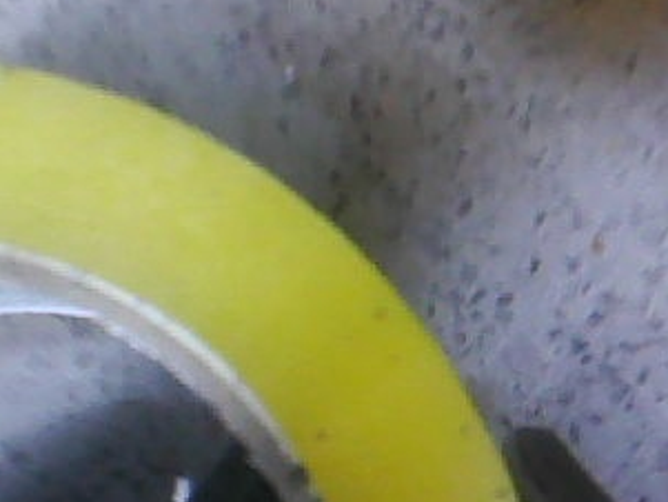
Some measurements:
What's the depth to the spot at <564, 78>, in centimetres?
14.5 cm
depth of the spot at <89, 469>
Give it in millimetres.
140 mm
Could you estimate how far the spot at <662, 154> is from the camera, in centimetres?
14.5 cm
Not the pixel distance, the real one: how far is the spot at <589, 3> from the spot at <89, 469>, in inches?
3.5 in
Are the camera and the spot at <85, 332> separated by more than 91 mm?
yes
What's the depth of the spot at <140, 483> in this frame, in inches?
5.5 in
